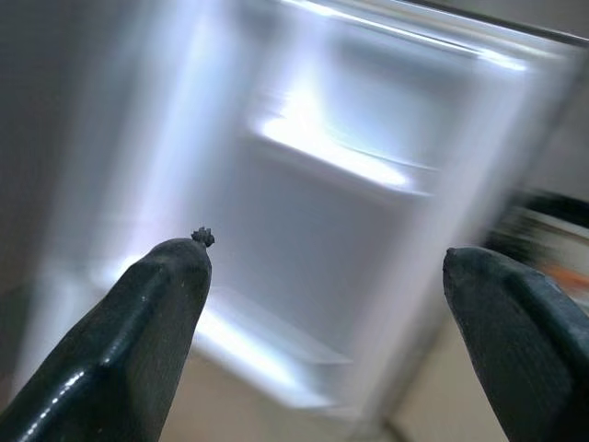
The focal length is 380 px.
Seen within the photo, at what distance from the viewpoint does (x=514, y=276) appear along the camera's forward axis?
75 mm

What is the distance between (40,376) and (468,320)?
0.087 meters

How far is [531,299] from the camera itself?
0.225 ft

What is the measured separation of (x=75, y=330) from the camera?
0.204 ft

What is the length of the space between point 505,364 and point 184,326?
0.221 feet

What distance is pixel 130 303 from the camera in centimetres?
6.5

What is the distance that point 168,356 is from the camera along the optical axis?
0.243 feet

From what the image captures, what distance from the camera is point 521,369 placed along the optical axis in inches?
2.74

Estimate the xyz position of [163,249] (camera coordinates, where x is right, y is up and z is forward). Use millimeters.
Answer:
(-31, -7, 87)

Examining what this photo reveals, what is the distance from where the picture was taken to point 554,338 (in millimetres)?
62

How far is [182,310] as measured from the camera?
0.080 meters

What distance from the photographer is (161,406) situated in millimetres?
72

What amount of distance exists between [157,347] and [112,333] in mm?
10

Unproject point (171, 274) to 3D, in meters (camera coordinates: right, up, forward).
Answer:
(-0.025, -0.011, 0.075)

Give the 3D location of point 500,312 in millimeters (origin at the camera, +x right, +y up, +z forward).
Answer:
(41, -19, 76)

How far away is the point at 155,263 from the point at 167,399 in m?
0.027

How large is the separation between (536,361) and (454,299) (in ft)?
0.099

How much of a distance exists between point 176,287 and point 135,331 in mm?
14
